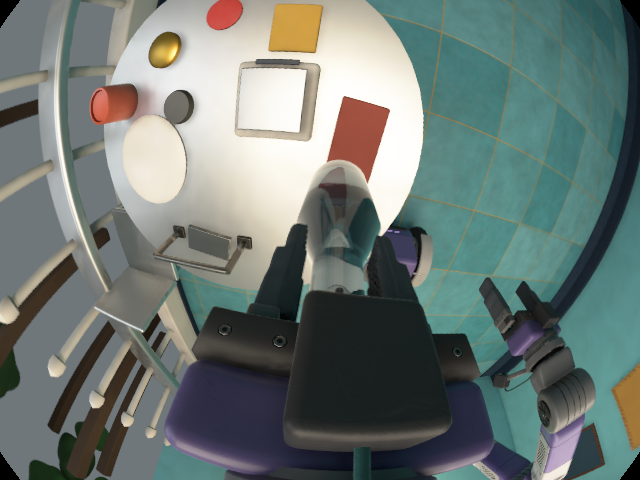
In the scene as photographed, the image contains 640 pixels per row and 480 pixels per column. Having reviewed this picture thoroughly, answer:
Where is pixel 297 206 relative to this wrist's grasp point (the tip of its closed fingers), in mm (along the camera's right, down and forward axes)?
(-67, -85, 393)

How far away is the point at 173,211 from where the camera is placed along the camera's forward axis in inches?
22.78

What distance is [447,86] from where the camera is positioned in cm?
92.2

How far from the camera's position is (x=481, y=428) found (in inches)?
1.53

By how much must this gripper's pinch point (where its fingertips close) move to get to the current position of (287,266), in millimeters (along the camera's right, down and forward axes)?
(-29, 8, -47)

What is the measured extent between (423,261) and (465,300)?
3.433ft

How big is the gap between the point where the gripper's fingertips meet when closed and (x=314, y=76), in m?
0.385

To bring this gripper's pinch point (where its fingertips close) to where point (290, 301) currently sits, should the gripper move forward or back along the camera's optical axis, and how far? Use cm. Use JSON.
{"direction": "back", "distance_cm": 6.5}

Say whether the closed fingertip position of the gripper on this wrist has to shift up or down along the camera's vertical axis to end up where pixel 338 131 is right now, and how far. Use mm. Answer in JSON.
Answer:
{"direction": "up", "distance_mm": 225}

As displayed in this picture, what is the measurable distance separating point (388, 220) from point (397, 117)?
0.248 meters

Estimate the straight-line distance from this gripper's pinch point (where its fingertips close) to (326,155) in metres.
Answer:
0.375

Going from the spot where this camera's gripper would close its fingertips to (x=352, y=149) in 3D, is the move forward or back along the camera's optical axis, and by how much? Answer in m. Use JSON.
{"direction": "forward", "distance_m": 0.293}

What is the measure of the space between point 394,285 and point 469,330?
8.395 feet

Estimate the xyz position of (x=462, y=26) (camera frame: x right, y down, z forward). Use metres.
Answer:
(0.784, -1.174, 0.702)

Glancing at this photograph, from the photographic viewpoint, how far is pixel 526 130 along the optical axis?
947 mm

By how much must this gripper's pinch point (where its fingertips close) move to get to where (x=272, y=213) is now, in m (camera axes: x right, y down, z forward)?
(-0.131, -0.071, 0.407)

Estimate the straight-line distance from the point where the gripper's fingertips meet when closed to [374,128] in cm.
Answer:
36.5

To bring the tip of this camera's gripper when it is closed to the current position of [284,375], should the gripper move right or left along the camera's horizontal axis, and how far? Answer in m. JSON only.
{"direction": "left", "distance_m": 0.023}

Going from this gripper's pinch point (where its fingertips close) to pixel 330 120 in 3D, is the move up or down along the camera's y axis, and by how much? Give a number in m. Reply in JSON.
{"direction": "up", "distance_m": 0.255}

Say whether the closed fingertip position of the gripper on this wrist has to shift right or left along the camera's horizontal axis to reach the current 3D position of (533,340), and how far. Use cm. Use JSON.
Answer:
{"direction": "right", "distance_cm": 27.1}
